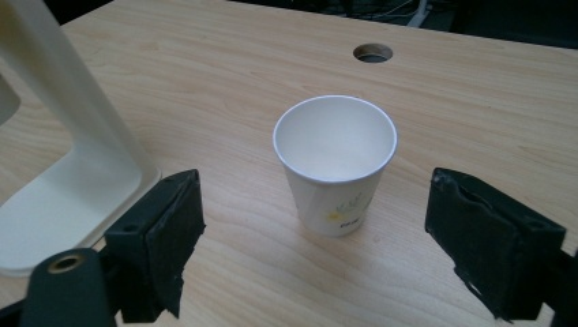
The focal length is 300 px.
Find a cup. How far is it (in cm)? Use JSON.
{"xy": [334, 164], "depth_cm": 22.0}
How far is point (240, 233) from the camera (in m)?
0.229
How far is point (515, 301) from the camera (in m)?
0.064
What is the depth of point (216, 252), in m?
0.221
